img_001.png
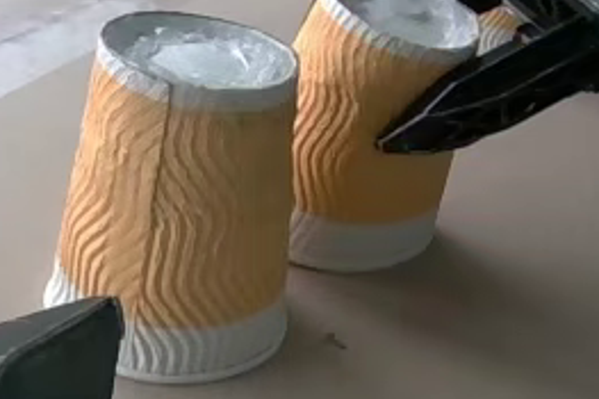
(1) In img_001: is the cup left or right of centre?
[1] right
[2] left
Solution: [2]
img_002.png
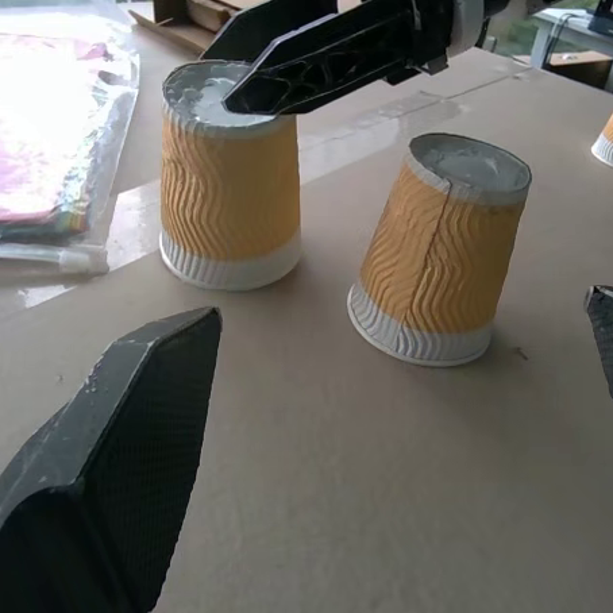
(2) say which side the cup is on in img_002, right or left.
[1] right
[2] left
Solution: [1]
